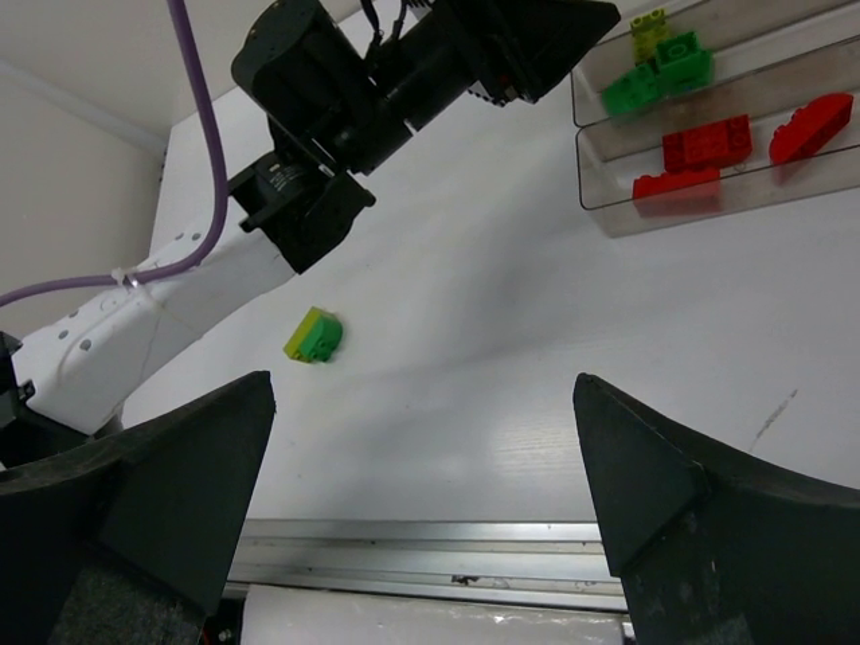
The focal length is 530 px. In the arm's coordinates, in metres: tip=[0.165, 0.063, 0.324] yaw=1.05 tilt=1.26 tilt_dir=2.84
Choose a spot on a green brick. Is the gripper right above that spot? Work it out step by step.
Green brick: at (685, 66)
Spot straight below the gripper: (664, 454)
Error right in the picture ≈ 0.062 m
Error up in the picture ≈ 0.311 m
Picture right, in the arm's axes = (cos(yaw), sin(yaw)) = (cos(1.05), sin(1.05)) = (0.498, 0.867)
Picture up, in the arm's axes = (-sin(yaw), cos(yaw)) = (-0.867, 0.498)
Move = error right × picture right + error up × picture up = 0.062 × (0.498, 0.867) + 0.311 × (-0.867, 0.498) = (-0.239, 0.209) m
Target = tip + move = (0.165, 0.063) + (-0.239, 0.209) = (-0.074, 0.272) m
Distance to move = √((-0.239)² + 0.209²) = 0.317 m
Lined up (within 0.02 m)? 0.317 ≥ 0.02, so no
